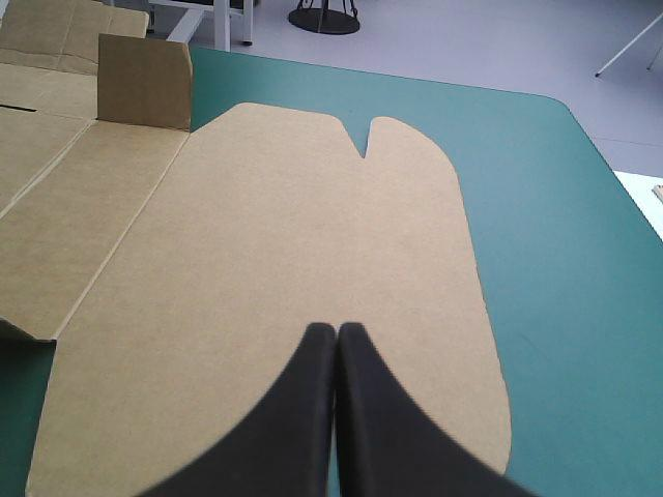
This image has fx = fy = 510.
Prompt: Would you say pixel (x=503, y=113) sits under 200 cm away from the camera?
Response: Yes

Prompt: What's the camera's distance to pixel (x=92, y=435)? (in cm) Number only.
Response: 27.4

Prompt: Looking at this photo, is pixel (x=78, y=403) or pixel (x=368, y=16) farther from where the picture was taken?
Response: pixel (x=368, y=16)

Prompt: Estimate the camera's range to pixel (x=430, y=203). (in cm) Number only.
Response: 48.9

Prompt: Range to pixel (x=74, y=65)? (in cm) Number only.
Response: 58.9

